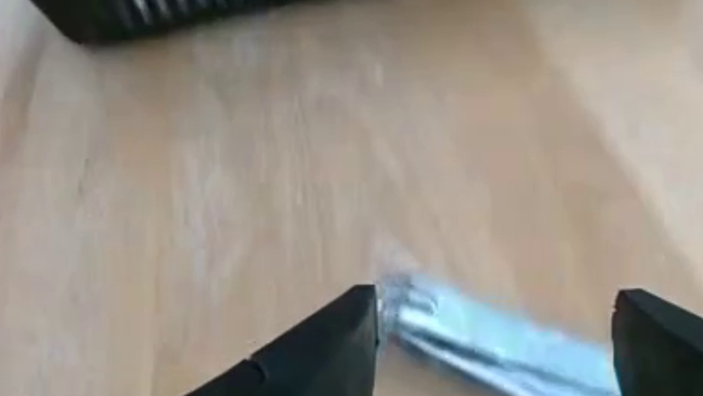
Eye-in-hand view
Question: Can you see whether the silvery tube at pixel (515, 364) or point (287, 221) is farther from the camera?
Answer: point (287, 221)

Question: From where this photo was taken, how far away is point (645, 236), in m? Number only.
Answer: 0.159

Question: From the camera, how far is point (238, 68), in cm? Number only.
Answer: 22.9

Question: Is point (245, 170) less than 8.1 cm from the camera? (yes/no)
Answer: no

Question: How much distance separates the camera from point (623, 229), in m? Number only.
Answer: 0.162

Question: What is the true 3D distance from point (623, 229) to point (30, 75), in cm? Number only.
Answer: 21.9

